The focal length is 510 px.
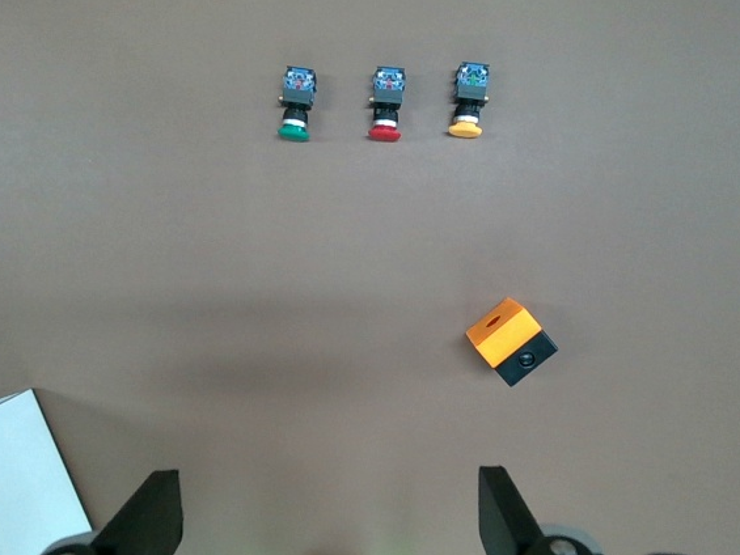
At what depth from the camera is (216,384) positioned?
67.0 cm

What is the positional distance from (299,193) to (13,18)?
402 mm

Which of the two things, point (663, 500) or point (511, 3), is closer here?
point (511, 3)

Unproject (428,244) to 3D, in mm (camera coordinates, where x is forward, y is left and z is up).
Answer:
(640, -74, 42)

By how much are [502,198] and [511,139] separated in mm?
71

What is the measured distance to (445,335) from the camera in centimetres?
65.5

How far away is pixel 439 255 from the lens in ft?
2.10

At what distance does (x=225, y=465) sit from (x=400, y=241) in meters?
0.39

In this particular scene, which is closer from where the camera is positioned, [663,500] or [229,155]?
[229,155]

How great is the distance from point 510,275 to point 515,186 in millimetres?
110

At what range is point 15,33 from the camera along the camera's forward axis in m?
0.61

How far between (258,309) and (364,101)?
0.29 metres

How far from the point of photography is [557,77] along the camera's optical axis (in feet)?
2.00

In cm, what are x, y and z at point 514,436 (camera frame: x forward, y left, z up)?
(67.2, -19.2, -21.3)

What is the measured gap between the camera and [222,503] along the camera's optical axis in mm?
693

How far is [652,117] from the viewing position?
61.3 cm

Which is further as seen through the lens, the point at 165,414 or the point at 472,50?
the point at 165,414

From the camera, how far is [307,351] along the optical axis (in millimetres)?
662

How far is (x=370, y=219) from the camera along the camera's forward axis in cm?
63.7

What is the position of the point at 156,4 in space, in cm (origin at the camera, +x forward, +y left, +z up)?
(60.7, 25.5, 32.6)

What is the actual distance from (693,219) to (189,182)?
2.061 feet
